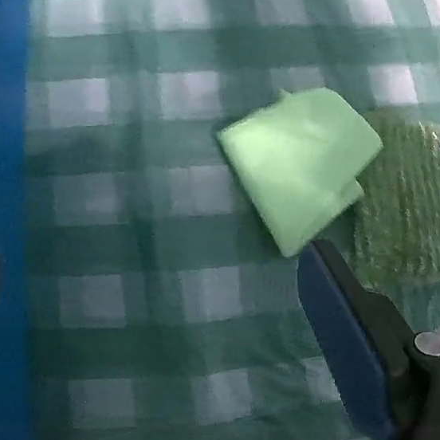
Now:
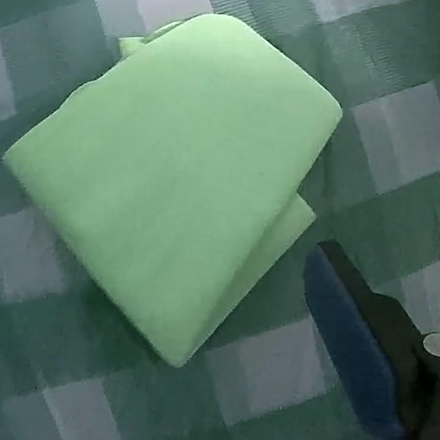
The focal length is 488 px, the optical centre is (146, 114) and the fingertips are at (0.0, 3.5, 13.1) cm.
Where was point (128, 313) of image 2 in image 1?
[269, 226]
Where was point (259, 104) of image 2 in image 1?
[346, 134]
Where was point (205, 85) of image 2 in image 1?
[321, 120]
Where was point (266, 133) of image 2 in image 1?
[347, 147]
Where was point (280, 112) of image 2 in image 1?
[355, 139]
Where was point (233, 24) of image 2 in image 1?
[336, 95]
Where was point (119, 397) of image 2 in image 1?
[245, 280]
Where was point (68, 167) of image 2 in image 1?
[254, 145]
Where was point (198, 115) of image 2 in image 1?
[317, 133]
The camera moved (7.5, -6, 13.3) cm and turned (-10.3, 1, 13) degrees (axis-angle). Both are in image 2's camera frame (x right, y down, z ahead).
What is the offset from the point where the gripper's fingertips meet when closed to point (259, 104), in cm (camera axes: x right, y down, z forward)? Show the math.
In image 1: (346, 134)
Lens distortion: significant, but it mostly cancels in the depth
Without the rotation = (346, 134) rotated by (10.3, -1, -13) degrees = (329, 1)
Parallax in y = 1 − 104 = -103 px
Pixels from centre = 1 − 114 = -113 px
Depth = (focal length × move down − pixels from centre × move ahead) ÷ parallax = (488 × (-6) − (-113) × 13.3) ÷ (-103) = (-2928 − (-1502.9)) ÷ (-103) = -1425.1 ÷ (-103) = 13.8 cm
Right of the camera = (x − centre x) × depth ÷ focal length = (259 − 146) × 13.8 ÷ 488 = 3.2 cm
Down from the camera = (y − centre y) × depth ÷ focal length = (104 − 114) × 13.8 ÷ 488 = -0.3 cm
From the fingertips = (right, down, depth) − fingertips = (3.2, -0.3, 13.8) − (0.0, 3.5, 13.1) = (3.2, -3.8, 0.7) cm
Between the fingers? no
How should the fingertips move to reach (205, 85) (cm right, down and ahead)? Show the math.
In image 1: (321, 120)
Lens distortion: too large to triangulate
Depth ≈ 13.9 cm
Right of the camera = (x − centre x) × depth ÷ focal length = (205 − 146) × 13.9 ÷ 488 = 1.7 cm
Down from the camera = (y − centre y) × depth ÷ focal length = (85 − 114) × 13.9 ÷ 488 = -0.8 cm
From the fingertips = (right, down, depth) − fingertips = (1.7, -0.8, 13.9) − (0.0, 3.5, 13.1) = (1.7, -4.3, 0.8) cm
Between the fingers? no
